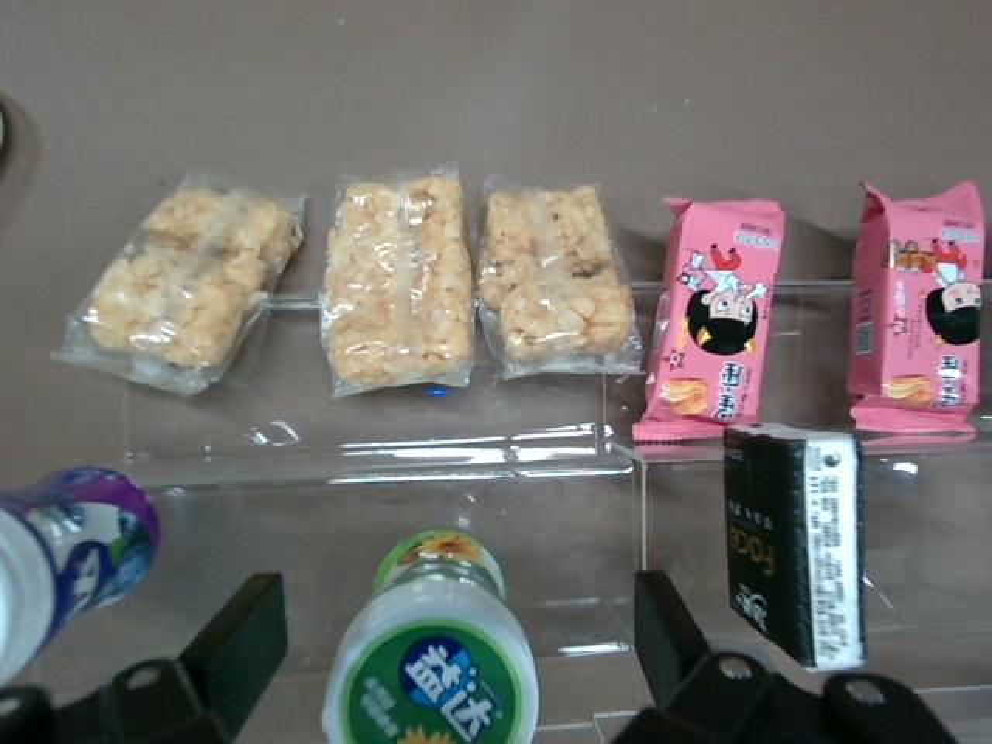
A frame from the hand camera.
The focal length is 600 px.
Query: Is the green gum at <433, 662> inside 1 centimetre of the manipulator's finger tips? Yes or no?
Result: No.
